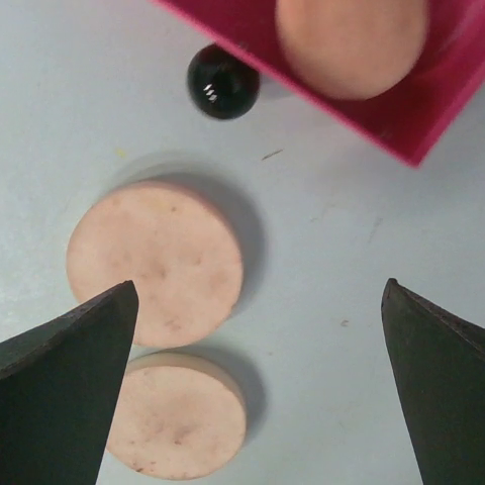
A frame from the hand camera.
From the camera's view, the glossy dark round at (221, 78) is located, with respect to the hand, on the left.
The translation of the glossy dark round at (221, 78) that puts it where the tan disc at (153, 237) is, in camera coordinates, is 3.8 centimetres to the left, 6.2 centimetres down and 4.4 centimetres forward.
